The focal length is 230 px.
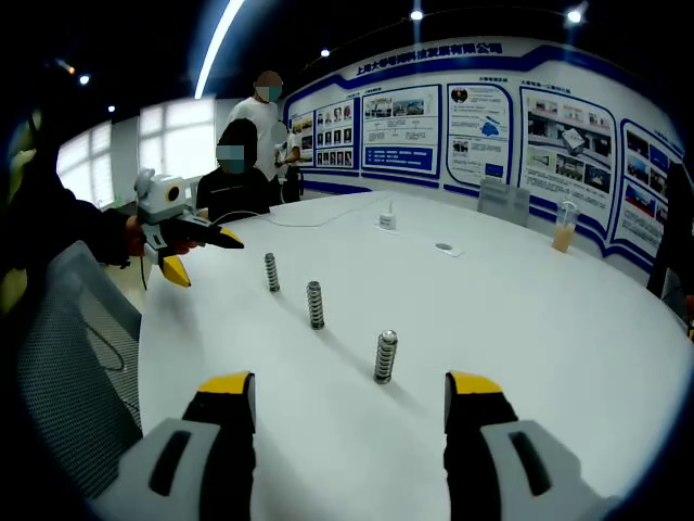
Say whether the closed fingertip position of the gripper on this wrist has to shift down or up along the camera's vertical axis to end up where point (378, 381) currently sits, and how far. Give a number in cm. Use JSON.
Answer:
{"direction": "down", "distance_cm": 4.1}

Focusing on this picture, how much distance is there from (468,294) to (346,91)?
11.231 ft

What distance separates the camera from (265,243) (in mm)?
504

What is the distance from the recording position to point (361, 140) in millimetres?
2717

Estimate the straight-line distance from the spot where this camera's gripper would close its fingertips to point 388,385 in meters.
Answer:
0.083

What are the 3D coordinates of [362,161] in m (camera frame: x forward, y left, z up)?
(2.840, -0.159, 1.437)

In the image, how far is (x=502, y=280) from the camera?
357 mm

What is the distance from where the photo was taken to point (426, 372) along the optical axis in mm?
199

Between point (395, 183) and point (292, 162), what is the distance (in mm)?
1235

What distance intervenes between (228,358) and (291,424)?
0.343 feet

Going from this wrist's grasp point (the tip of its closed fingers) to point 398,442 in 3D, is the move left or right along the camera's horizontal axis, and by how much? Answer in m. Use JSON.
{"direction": "right", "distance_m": 0.033}

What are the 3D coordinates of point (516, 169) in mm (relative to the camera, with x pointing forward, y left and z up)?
(1452, -1425, 845)

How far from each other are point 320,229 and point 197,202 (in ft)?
2.582

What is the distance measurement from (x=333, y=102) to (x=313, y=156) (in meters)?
1.068

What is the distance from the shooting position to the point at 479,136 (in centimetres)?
158.9

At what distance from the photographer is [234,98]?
3.242 meters

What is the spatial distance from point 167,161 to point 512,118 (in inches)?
199.65

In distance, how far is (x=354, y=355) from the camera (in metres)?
0.222

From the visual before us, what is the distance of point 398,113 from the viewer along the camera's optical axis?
7.027 feet

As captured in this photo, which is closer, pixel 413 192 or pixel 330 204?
pixel 330 204

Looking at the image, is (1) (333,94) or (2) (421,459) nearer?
(2) (421,459)

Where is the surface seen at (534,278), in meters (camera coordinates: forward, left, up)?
(0.365, -0.382, -0.021)

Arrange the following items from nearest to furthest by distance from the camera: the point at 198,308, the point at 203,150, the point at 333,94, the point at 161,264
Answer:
the point at 161,264
the point at 198,308
the point at 333,94
the point at 203,150

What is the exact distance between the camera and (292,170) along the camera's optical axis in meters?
2.372

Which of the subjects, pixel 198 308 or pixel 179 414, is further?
pixel 198 308

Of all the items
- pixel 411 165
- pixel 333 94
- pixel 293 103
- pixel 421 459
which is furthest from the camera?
pixel 293 103

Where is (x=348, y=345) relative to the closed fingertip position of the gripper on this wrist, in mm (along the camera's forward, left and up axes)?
(110, 6, -21)
